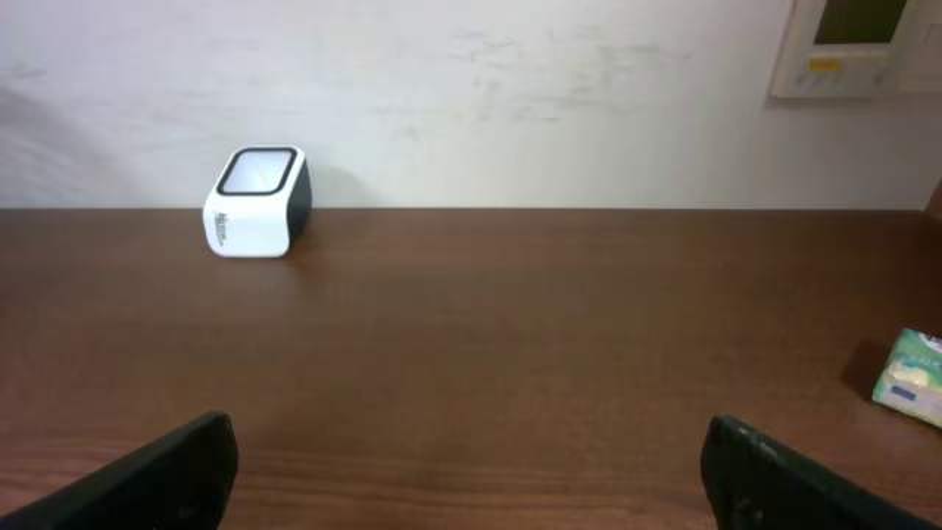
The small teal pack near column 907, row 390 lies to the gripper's right.
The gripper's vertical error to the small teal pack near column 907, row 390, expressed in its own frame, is 13.4cm down.
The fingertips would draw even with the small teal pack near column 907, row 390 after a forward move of 17.9cm.
